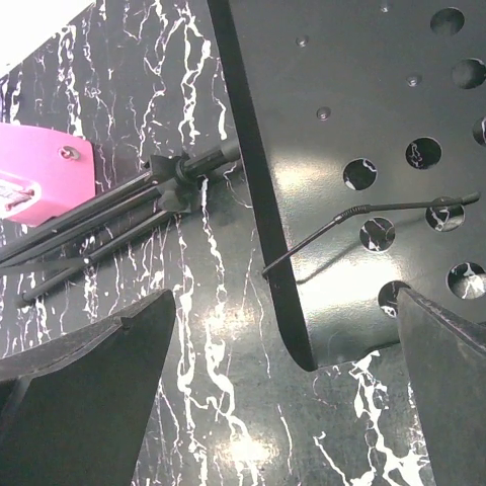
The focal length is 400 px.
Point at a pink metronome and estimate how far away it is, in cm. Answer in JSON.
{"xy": [27, 174], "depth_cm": 42.6}
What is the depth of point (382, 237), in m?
0.26
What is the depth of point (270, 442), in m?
0.33
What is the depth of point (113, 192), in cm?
38.5
